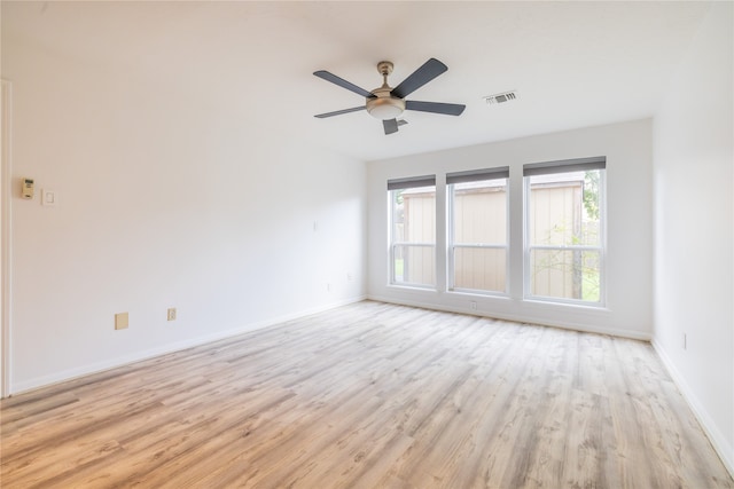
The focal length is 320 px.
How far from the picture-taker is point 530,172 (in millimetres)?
4352

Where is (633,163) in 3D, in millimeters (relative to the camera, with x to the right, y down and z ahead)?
(3047, -931, 3713)

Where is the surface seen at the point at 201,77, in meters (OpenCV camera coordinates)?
(-1.43, -1.45, 2.81)

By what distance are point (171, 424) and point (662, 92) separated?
4.72 m

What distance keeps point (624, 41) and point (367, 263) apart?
441cm

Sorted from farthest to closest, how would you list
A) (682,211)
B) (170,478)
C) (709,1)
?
(682,211), (709,1), (170,478)

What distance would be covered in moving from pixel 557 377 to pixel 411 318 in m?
2.07

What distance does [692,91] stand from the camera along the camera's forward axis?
7.55ft

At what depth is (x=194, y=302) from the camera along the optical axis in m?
3.39

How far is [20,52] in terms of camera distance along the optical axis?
7.62 ft

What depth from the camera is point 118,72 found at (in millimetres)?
2785

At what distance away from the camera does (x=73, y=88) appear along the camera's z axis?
2.58 m

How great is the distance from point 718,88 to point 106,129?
4.33 meters

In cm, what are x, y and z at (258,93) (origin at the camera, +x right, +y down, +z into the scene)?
(-103, -144, 309)

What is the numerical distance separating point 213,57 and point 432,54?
1.67 meters

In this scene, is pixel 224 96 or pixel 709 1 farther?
pixel 224 96

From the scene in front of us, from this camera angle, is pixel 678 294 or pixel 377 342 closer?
pixel 678 294

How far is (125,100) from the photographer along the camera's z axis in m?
2.85

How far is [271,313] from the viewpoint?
13.8ft

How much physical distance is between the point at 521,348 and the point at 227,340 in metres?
3.13

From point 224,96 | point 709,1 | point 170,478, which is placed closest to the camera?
point 170,478

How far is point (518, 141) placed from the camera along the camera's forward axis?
4.40 m

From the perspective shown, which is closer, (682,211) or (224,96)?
(682,211)
